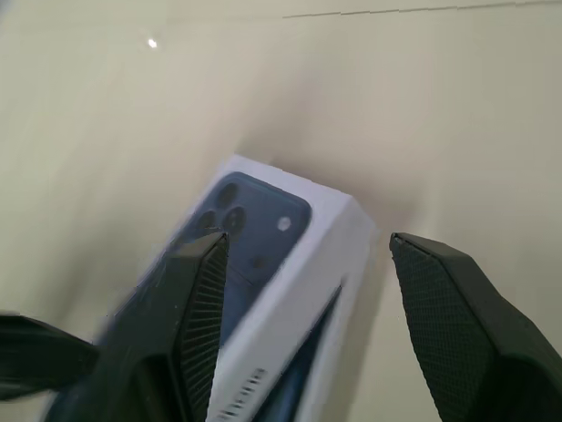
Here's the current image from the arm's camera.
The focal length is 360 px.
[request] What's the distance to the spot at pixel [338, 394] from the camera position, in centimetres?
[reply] Estimated at 14.3 cm.
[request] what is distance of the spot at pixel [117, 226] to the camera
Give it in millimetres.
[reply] It's 252 mm away.
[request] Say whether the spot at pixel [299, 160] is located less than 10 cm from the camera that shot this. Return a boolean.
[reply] False
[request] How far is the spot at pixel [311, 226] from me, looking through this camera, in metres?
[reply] Close to 0.154 m.
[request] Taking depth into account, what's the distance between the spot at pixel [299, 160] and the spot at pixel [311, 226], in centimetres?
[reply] Just about 5.6 cm.
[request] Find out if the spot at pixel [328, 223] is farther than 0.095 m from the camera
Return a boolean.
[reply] True
